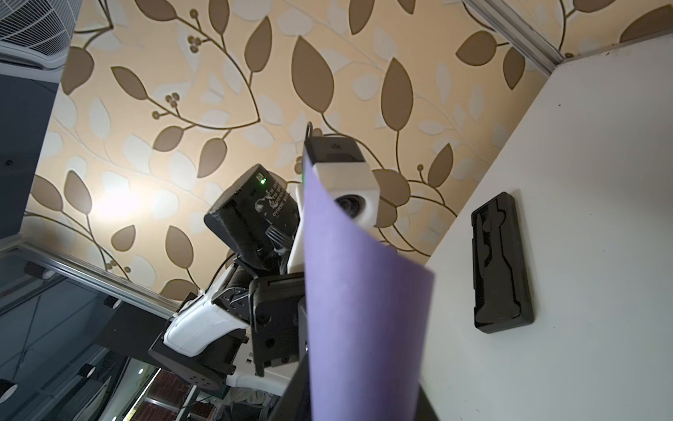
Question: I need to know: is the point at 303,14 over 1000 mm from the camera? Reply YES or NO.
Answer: NO.

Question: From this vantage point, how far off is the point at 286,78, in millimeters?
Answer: 656 mm.

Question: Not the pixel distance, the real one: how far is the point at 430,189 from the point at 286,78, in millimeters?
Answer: 456 mm.

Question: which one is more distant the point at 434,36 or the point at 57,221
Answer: The point at 57,221.

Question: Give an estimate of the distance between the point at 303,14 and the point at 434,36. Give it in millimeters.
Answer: 308 mm.

